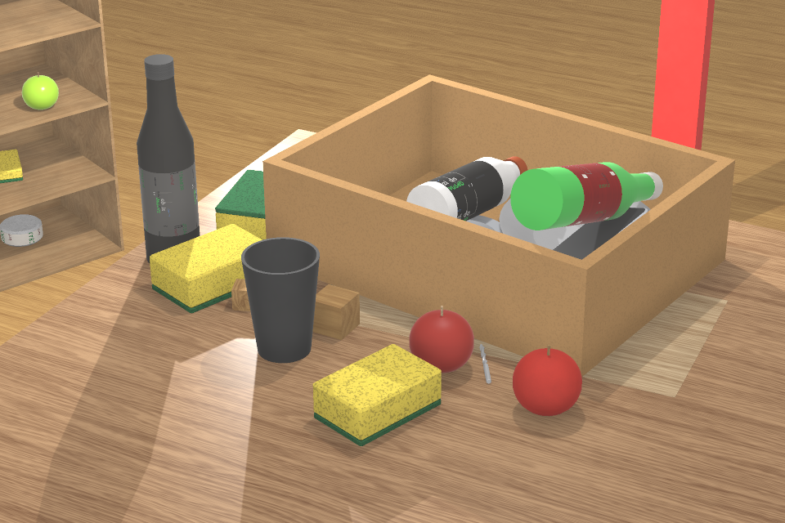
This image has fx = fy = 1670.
Looking at this photo, is the sponge near <377, 394> or the bottle near <469, 187> farther from where the picture was taken? Use a full sentence.

For the sponge near <377, 394> versus the bottle near <469, 187>, the deeper object is the bottle.

depth check: pixel <656, 176> beyond pixel <725, 69>? Reply YES or NO.

NO.

Is the block near <336, 311> more than 3.2 m from where the picture was taken? Reply YES or NO.

NO.

For this image, determine the depth of pixel <486, 315>. Use a full sentence.

Pixel <486, 315> has a depth from the camera of 1.66 m.

